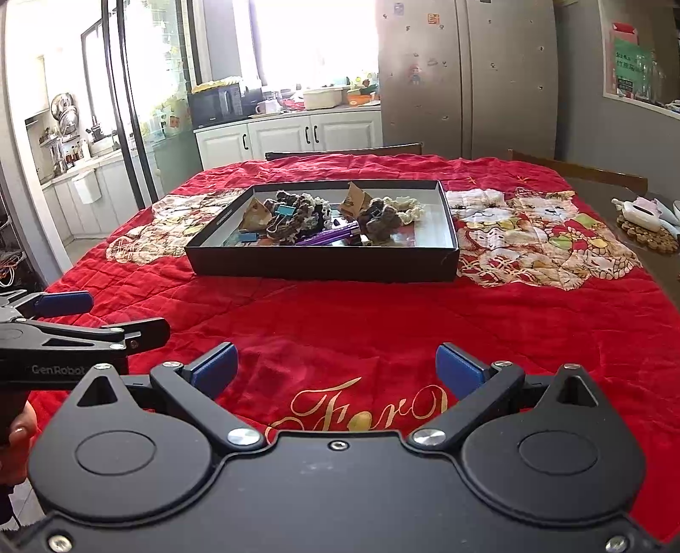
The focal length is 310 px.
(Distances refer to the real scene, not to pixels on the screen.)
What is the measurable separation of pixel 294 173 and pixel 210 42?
87.25 inches

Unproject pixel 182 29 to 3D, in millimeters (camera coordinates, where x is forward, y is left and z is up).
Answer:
(1724, 1211, 1852)

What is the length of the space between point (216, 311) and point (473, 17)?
1.569 metres

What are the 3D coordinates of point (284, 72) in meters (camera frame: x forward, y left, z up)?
(2.077, 0.407, 1.489)

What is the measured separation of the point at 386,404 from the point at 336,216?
308 mm

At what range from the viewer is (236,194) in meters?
0.615

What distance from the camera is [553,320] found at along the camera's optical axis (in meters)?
0.246

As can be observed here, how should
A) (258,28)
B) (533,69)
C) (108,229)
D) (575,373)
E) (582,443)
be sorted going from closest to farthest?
(582,443) → (575,373) → (533,69) → (258,28) → (108,229)

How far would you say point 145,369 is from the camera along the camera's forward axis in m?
0.248

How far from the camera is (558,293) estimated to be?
0.905 ft

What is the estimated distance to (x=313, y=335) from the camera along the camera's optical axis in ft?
0.890

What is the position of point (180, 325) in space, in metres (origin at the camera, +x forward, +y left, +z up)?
(0.299, 0.164, -0.060)

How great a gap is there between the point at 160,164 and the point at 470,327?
2.315 metres

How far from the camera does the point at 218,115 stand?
1931 mm

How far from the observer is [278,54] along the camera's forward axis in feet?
6.567

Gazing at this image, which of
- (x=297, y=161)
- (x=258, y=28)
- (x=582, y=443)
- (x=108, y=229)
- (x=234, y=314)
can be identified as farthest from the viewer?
(x=108, y=229)

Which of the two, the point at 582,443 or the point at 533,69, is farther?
the point at 533,69

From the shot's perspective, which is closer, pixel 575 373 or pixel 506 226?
pixel 575 373

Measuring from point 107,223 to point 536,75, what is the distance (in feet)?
11.391

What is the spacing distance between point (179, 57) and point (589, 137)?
2694 mm

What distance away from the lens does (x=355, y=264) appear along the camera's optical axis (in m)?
0.322

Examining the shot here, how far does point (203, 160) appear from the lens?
2.120 meters

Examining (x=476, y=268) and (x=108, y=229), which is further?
(x=108, y=229)
